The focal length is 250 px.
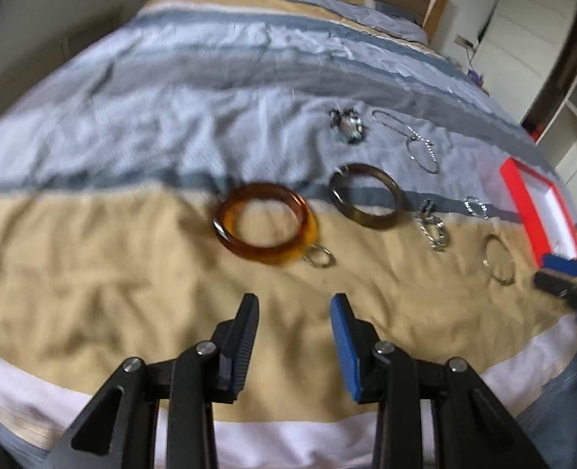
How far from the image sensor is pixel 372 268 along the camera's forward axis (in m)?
0.189

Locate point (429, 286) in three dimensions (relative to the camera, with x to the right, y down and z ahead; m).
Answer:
(0.117, 0.043, 0.184)

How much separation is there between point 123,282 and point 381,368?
0.168 metres

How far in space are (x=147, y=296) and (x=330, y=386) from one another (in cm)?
13.5

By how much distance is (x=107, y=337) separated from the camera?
0.434 ft

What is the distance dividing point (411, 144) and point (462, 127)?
234mm

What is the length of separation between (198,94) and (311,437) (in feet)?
1.257

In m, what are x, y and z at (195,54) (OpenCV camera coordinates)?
(-0.189, -0.360, 0.388)

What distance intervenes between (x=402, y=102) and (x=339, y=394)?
0.465 m

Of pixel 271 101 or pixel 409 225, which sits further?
pixel 271 101

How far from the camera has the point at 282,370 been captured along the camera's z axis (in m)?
0.138

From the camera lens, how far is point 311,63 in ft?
1.353

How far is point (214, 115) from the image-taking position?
0.860 ft

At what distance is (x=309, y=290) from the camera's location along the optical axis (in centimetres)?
17.0

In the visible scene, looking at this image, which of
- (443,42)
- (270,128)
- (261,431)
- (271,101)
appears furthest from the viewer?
(443,42)

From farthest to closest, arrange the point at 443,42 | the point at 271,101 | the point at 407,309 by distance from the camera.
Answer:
the point at 443,42, the point at 271,101, the point at 407,309

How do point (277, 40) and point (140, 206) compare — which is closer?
point (140, 206)

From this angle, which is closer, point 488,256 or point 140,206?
point 140,206

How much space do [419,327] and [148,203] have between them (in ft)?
0.775

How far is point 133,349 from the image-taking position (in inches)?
5.25

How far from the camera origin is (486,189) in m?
0.295

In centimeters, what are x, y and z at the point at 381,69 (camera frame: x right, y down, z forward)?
(23.1, -41.4, 50.3)

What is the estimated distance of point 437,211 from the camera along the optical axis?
23.9cm
